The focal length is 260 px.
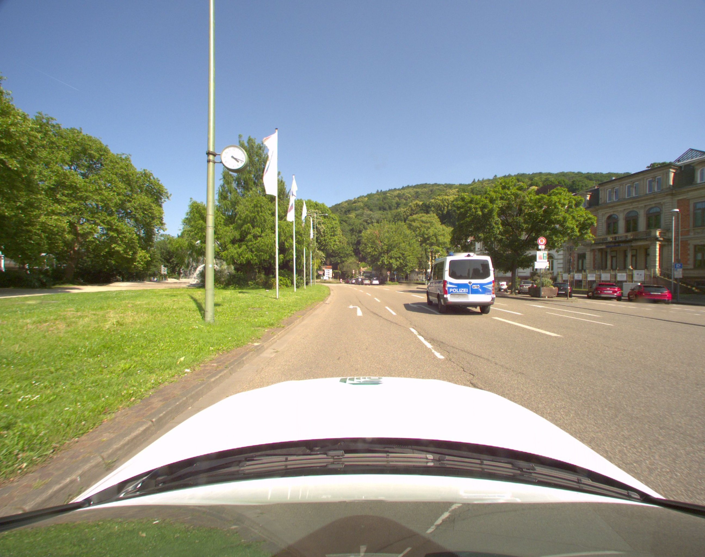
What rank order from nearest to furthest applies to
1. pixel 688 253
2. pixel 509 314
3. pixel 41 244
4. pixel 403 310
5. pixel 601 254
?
pixel 509 314
pixel 403 310
pixel 41 244
pixel 688 253
pixel 601 254

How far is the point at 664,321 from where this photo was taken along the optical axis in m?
9.86

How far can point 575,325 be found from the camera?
823cm

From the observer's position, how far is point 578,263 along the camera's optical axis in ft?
118

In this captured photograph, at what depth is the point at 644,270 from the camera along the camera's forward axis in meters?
25.4

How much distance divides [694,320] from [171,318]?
18.1 m

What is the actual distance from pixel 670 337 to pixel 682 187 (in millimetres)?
33662

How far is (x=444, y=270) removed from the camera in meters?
10.1

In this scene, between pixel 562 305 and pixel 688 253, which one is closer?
pixel 562 305

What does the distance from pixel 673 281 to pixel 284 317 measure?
37.2m

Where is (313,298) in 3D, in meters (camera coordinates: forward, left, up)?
(16.61, 2.77, -1.33)

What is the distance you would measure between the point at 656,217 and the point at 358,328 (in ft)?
147

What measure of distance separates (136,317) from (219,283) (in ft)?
76.1

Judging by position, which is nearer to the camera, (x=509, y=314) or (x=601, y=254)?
(x=509, y=314)

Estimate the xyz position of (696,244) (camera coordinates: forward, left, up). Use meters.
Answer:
(26.05, -33.47, 3.20)

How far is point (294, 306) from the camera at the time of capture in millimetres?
12260

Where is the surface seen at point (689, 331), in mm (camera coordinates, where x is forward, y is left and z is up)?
(7892, -9939, -1607)

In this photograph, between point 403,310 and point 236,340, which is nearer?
point 236,340

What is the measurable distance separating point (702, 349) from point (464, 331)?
15.7 ft

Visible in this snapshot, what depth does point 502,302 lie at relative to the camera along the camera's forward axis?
643 inches

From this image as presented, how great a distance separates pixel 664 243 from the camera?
90.5ft

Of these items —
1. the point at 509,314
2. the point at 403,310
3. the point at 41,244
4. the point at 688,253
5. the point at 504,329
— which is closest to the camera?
the point at 504,329

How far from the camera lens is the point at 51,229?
74.1ft
